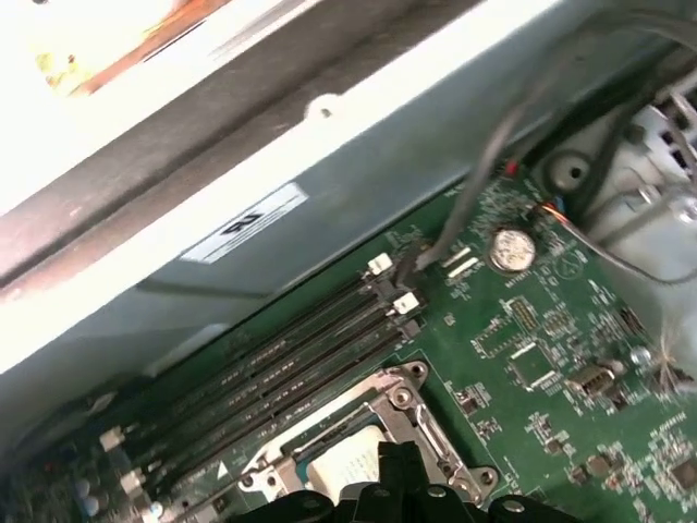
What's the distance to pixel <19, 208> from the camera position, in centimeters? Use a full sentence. The camera sees pixel <19, 208> at a depth of 5.8 centimeters.
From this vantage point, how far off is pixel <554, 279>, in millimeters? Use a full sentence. Pixel <554, 279> lies at roughly 199 millimeters from the camera.
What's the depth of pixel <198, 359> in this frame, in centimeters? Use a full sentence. From where the picture was taken, pixel <198, 359> is about 20.8 centimeters away.
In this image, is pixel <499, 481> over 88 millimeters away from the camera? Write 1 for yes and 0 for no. 1
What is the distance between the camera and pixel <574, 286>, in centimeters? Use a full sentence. The distance between the lens and pixel <574, 286> is 19.8 centimeters.
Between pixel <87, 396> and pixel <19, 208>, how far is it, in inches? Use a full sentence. Measured point to point, pixel <19, 208> and pixel <87, 396> are 6.0 inches apart.
